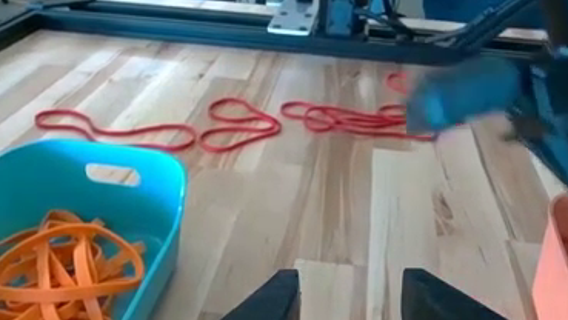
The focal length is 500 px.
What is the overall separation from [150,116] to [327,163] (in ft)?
0.553

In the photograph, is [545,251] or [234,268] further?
[234,268]

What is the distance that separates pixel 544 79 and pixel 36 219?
0.886 ft

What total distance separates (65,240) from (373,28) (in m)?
0.459

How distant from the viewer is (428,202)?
0.349 metres

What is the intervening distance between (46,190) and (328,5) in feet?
1.287

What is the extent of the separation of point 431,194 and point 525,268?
0.287 ft

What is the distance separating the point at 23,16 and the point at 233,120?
1.128ft

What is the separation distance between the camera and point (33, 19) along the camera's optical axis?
0.628 m

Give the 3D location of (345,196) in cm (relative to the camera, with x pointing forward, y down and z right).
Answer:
(35.4, 2.6, 4.4)

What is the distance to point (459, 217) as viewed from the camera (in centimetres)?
33.5

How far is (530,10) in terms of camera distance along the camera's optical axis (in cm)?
53.8

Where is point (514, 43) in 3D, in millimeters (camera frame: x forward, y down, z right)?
(586, -136, 272)

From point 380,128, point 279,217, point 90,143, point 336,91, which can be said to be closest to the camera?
point 90,143

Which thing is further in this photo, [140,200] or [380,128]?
[380,128]

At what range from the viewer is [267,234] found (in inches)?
12.43

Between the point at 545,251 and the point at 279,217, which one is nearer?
the point at 545,251

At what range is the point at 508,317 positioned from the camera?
259 millimetres

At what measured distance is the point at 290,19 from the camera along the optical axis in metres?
0.622

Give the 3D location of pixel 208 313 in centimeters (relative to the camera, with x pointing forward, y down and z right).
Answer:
(26.0, 8.1, -4.0)

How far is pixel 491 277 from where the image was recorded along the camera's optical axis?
285 mm

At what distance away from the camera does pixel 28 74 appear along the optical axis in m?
0.519

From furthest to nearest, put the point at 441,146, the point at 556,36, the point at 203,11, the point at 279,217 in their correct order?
1. the point at 203,11
2. the point at 441,146
3. the point at 279,217
4. the point at 556,36
